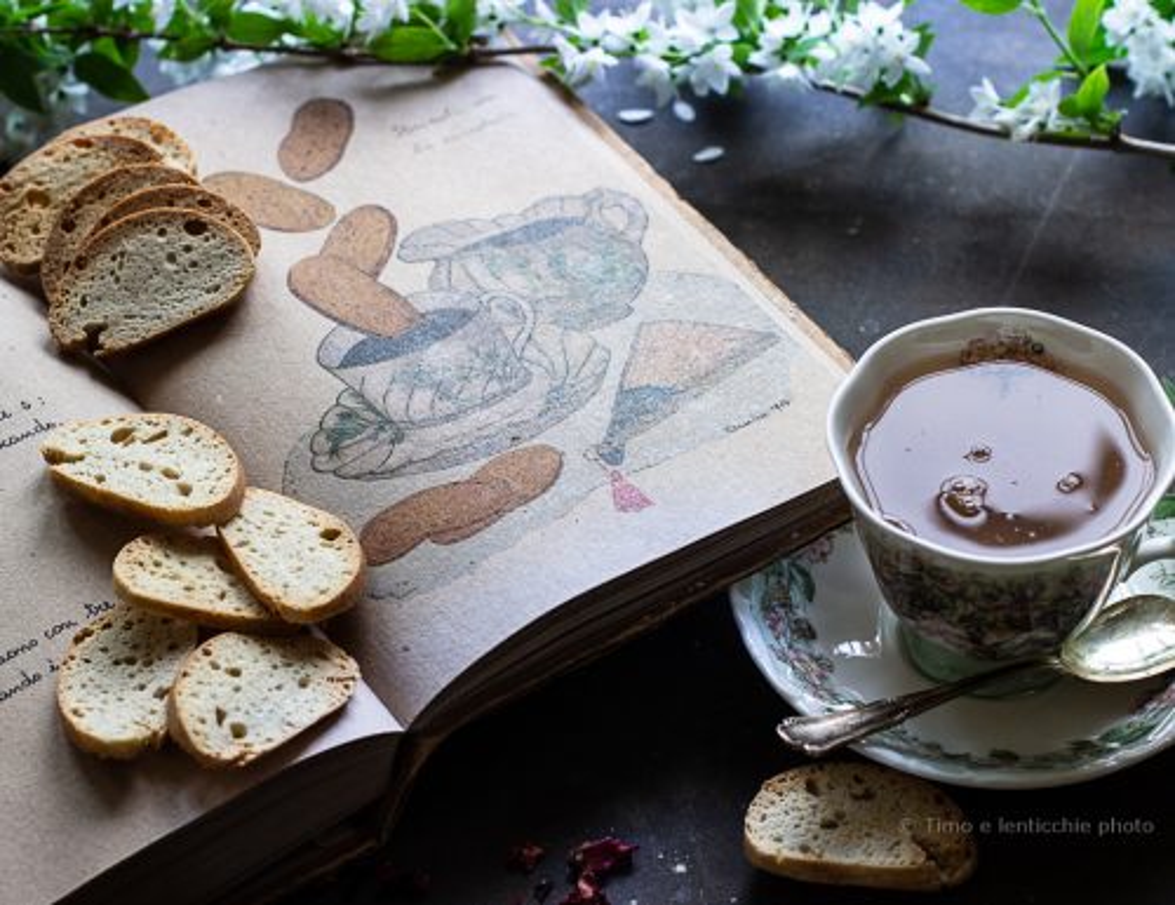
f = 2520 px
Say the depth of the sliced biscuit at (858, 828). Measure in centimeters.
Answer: ~66.1 centimeters.
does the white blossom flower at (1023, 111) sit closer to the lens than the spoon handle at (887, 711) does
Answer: No.
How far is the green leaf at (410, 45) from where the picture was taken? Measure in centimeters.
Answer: ~84.0 centimeters.
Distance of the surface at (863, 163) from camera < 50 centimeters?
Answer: No.
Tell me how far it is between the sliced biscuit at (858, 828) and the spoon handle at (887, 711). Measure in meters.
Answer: ~0.032 meters.
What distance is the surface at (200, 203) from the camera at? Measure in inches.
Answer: ~30.6 inches.
